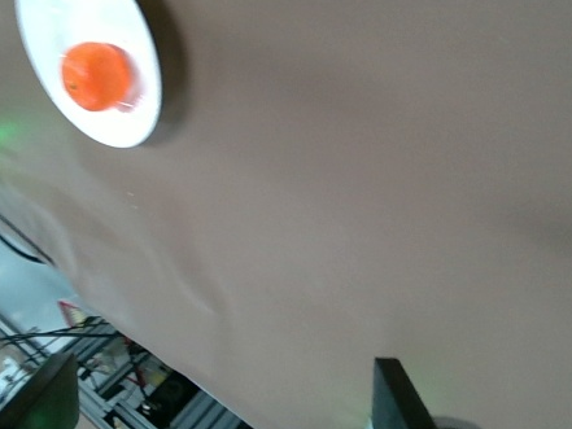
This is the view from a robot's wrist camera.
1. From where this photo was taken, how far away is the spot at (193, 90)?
49.9 cm
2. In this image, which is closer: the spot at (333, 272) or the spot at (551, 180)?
the spot at (551, 180)
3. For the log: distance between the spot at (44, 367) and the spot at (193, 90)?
40.1 cm
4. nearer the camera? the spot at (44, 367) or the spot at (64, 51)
the spot at (44, 367)
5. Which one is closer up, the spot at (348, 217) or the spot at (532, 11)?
the spot at (532, 11)
